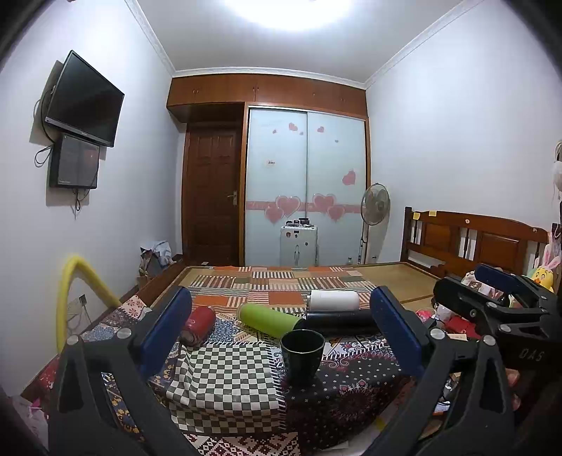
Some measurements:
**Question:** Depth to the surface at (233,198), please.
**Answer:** 290.3 centimeters

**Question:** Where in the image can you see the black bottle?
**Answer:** (339,321)

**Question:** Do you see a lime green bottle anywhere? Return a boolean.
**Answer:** true

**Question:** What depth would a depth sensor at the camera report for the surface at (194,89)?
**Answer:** 208.8 centimeters

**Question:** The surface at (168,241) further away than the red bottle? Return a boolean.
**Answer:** true

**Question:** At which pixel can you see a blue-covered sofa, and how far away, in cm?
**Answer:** This image doesn't seem to have a blue-covered sofa in it.

